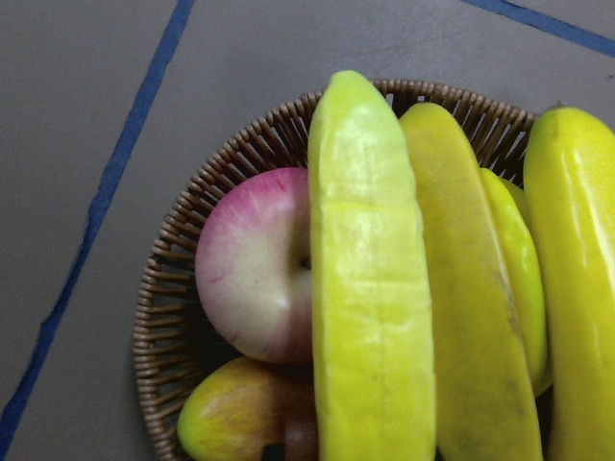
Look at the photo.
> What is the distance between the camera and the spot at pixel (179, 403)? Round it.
8 inches
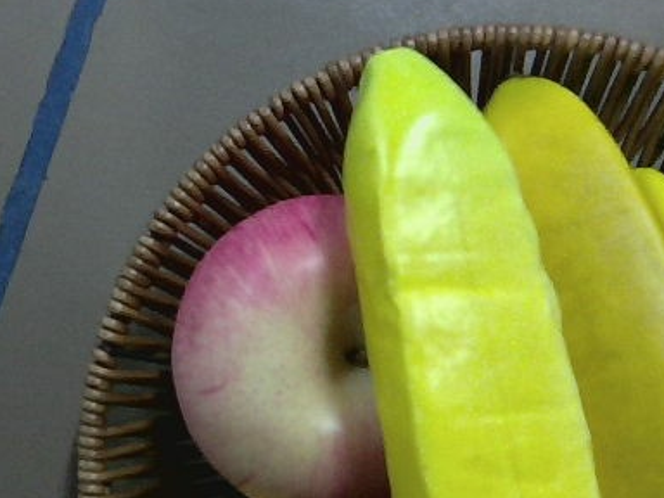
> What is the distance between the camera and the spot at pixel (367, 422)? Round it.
7 inches
